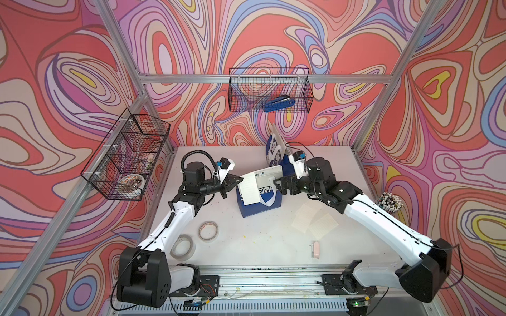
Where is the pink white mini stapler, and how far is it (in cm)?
(316, 245), 82.0 cm
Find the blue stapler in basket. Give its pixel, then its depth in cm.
(282, 102), 91.0 cm
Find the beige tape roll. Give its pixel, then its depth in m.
(208, 231), 0.890 m
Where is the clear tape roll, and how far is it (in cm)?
(173, 252), 82.3 cm
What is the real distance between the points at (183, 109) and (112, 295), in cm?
88.3
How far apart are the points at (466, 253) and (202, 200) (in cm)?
86.6
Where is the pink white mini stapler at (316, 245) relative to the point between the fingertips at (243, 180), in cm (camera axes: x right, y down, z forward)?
30.6, 27.9, 5.1
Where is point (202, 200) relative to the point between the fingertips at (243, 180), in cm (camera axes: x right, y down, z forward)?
-13.1, 5.9, -12.6
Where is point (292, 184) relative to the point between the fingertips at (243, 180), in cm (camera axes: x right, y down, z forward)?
17.2, 0.7, -11.1
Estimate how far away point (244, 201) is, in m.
0.810
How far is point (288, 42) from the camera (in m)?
0.821
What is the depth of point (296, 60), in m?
0.876
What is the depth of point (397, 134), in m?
0.897
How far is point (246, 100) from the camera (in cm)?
102.4
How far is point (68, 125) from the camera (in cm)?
58.0
